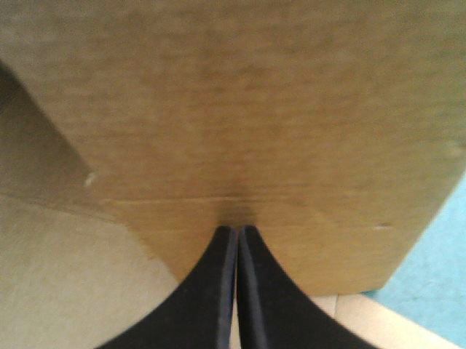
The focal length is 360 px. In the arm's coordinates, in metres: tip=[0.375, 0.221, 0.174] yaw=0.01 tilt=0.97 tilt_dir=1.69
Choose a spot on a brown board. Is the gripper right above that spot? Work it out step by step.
Brown board: pixel (240, 109)
Going straight down, the gripper lands at: (258, 310)
Gap right in the image ≈ 0.009 m (measured in the arm's xy plane; from this camera angle, the point appears left of the landing spot)
Gap up in the image ≈ 0.014 m
Image right, in the arm's axes = (cos(yaw), sin(yaw)) = (cos(0.01), sin(0.01)) = (1.000, 0.010)
Image up, in the arm's axes = (-sin(yaw), cos(yaw)) = (-0.010, 1.000)
Move = gap right × image right + gap up × image up = 0.009 × (1.000, 0.010) + 0.014 × (-0.010, 1.000) = (0.009, 0.014) m
Target = tip + move = (0.375, 0.221) + (0.009, 0.014) = (0.384, 0.235) m
Distance to move = √(0.009² + 0.014²) = 0.017 m
Lined up (within 0.02 m)? 0.017 < 0.02, so yes
